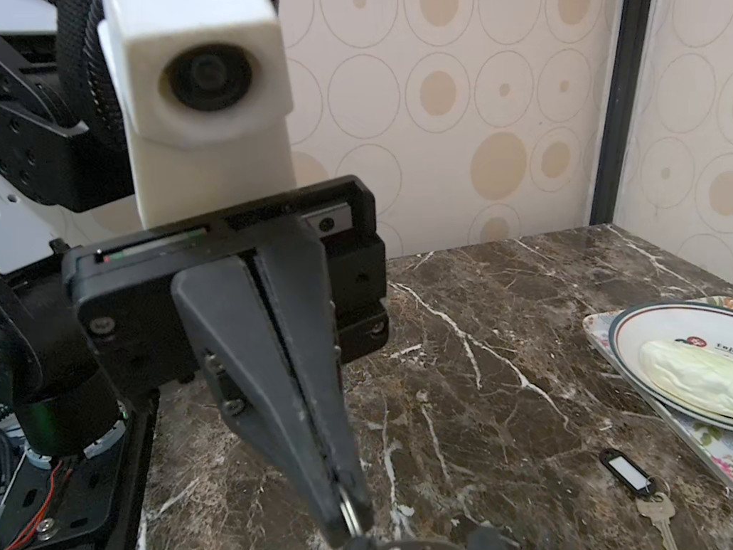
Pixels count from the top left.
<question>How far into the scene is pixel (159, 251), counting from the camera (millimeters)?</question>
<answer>About 155 millimeters from the camera.</answer>
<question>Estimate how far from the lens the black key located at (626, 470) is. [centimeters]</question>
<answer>Depth: 35 centimeters.</answer>
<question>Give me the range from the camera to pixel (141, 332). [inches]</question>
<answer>It's about 6 inches away.</answer>
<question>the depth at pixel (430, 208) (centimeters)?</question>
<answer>It's about 78 centimeters away.</answer>
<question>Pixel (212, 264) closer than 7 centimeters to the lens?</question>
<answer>no</answer>
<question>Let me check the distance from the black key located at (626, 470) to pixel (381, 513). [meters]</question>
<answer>Somewhere around 0.19 meters.</answer>
